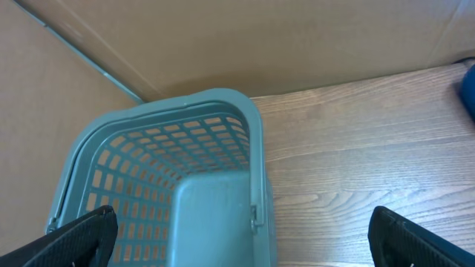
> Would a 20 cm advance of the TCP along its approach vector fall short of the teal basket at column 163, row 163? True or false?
True
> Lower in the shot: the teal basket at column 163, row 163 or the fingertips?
The fingertips
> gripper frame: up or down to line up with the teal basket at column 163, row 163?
down
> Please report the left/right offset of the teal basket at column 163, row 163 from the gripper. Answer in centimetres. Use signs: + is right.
-15.5
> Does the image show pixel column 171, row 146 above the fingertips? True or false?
True
